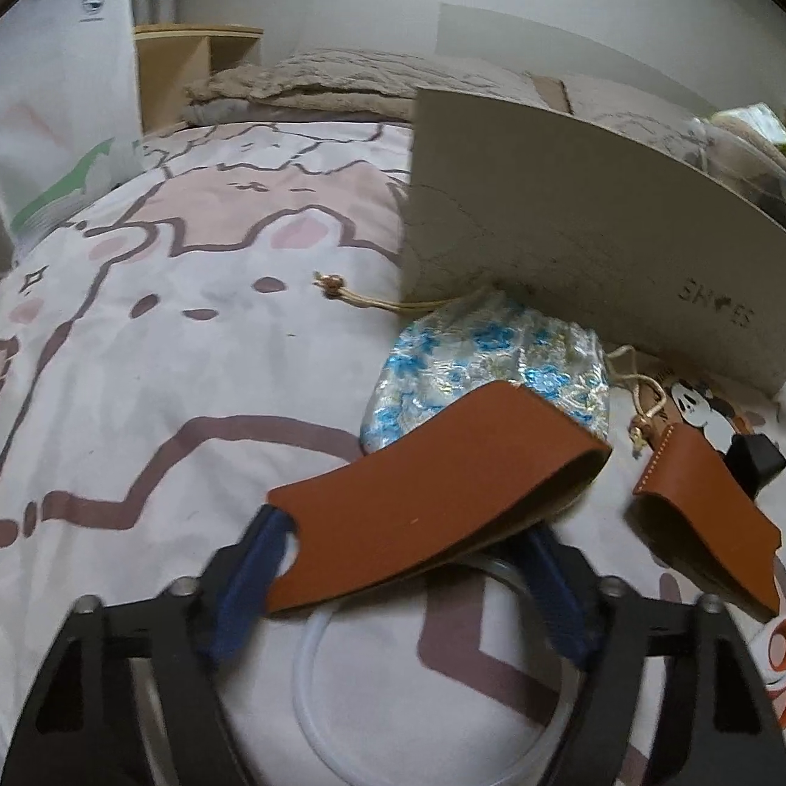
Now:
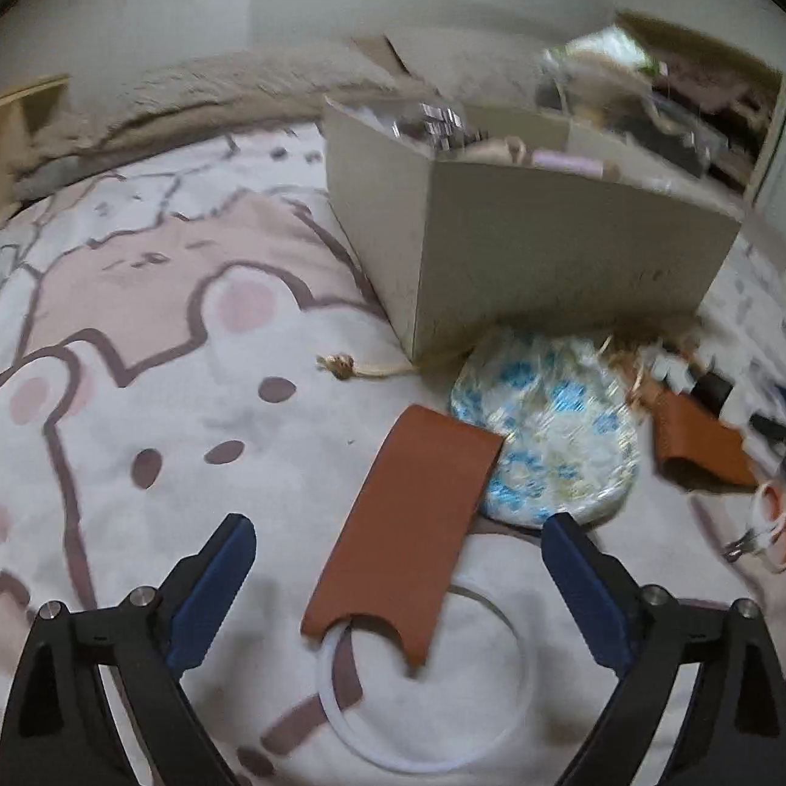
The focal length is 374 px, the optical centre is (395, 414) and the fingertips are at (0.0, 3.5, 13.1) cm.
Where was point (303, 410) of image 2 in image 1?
[275, 304]
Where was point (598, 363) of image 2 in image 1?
[598, 359]
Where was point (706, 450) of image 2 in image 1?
[714, 521]
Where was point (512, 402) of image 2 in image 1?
[470, 359]
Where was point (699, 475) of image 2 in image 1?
[693, 551]
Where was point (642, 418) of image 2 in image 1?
[640, 450]
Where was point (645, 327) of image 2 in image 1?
[696, 373]
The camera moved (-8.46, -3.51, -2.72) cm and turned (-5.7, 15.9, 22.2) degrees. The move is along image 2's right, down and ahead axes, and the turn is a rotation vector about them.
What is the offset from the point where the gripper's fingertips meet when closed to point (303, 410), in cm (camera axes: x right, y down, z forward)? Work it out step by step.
In image 1: (275, 304)
Lens distortion: small
Corrected for the turn = (275, 304) rotated by (5.7, -15.9, -22.2) degrees = (92, 329)
Disparity in x = 92 − 303 = -211 px
Pixels from centre = 92 − 395 = -303 px
Depth = (focal length × move right − pixels from centre × move ahead) ÷ disparity = (374 × (-8.46) − (-303) × (-2.72)) ÷ (-211) = (-3164.04 − 824.16) ÷ (-211) = -3988.2 ÷ (-211) = 18.9 cm
Right of the camera ≈ -4.8 cm
Down from the camera ≈ -0.2 cm
From the fingertips = (right, down, depth) − fingertips = (-4.8, -0.2, 18.9) − (0.0, 3.5, 13.1) = (-4.8, -3.7, 5.8) cm
If I closed now, would that point be between the fingertips? no
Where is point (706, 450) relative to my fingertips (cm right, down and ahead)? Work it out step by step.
In image 1: (714, 521)
Lens distortion: too large to triangulate
Estimated depth ≈ 15.7 cm
Right of the camera ≈ 17.6 cm
Down from the camera ≈ 2.1 cm
From the fingertips = (right, down, depth) − fingertips = (17.6, 2.1, 15.7) − (0.0, 3.5, 13.1) = (17.6, -1.4, 2.6) cm
If I closed now, would that point be between the fingertips? no
